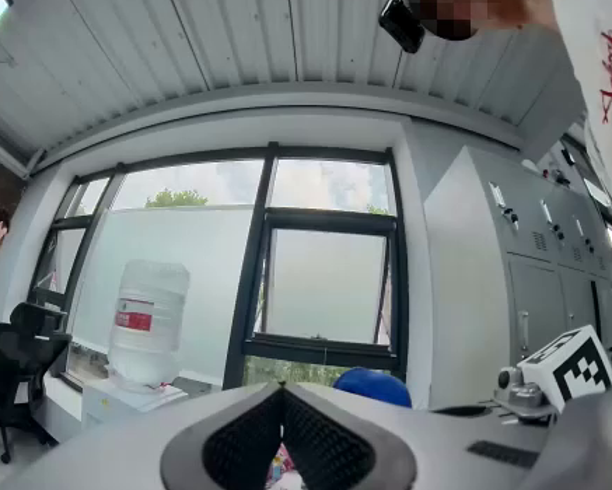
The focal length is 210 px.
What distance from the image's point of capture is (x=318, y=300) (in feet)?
4.38

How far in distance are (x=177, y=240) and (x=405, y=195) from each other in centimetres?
166.7

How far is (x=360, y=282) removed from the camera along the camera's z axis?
1.38 m

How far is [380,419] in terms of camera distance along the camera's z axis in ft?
0.20

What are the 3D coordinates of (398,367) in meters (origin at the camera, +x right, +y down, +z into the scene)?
(0.518, 0.644, 0.992)

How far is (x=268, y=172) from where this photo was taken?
1.58 metres

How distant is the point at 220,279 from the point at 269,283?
0.33 meters

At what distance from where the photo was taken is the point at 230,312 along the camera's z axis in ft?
4.03

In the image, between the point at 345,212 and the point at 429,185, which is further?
the point at 345,212

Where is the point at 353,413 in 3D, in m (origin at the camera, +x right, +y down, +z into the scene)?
(0.021, 0.065, 0.067)

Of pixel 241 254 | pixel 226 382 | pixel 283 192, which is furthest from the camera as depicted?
pixel 283 192

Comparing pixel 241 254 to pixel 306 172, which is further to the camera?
pixel 306 172

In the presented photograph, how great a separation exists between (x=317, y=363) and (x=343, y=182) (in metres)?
1.31

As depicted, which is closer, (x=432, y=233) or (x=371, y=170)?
(x=432, y=233)

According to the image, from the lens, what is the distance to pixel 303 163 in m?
1.75

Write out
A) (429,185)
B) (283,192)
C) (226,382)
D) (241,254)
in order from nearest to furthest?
(226,382)
(429,185)
(241,254)
(283,192)

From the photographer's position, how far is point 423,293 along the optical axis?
38.77 inches

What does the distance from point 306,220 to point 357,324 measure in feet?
2.49

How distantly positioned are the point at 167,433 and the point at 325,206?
157.7 centimetres

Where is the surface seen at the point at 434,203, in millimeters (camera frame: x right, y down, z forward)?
(631, -216, 984)

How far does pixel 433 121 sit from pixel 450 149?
285 millimetres

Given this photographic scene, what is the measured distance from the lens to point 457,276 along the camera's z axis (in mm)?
752

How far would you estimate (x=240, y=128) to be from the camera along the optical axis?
5.221ft
